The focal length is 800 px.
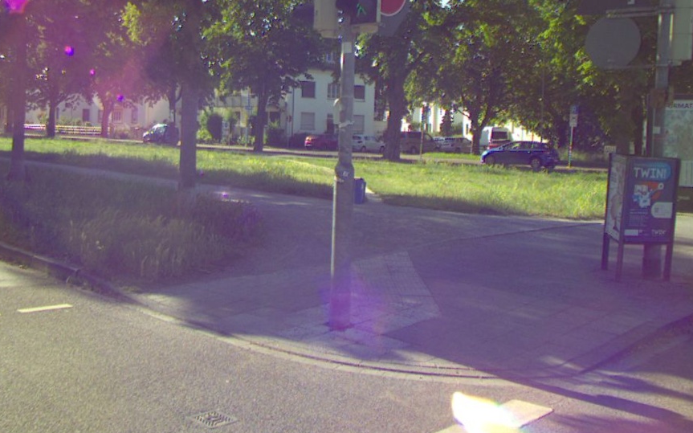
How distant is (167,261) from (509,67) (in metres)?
46.8

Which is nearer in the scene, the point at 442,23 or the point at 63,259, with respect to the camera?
the point at 63,259

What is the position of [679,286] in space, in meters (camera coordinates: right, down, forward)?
(3.18, 0.62, 8.86)

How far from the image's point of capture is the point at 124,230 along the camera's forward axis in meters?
8.66

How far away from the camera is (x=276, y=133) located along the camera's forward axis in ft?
226

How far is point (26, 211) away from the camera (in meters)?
11.0

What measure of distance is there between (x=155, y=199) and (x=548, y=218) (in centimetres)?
636

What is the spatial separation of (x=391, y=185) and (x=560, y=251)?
9763mm

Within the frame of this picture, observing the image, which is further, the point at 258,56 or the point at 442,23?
the point at 258,56

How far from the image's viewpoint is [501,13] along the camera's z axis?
38.6 meters

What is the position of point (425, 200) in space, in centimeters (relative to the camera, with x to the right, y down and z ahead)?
(140, -31, 1553)

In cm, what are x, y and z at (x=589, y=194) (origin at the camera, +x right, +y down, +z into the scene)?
(432, -45, 1604)

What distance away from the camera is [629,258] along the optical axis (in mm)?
10235

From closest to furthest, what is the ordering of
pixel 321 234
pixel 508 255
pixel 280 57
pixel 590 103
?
pixel 508 255 < pixel 321 234 < pixel 280 57 < pixel 590 103

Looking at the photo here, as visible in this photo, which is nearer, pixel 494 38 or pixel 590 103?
pixel 494 38

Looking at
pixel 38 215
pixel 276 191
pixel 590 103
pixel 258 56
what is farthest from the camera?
pixel 590 103

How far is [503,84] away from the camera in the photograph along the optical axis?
173 feet

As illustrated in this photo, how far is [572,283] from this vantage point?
8589 millimetres

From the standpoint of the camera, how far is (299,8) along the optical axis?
6.62 metres

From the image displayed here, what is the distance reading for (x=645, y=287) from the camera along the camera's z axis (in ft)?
28.3

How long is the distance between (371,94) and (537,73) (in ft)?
82.5

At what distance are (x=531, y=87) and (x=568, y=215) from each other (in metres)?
41.4

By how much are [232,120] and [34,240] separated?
58454 mm
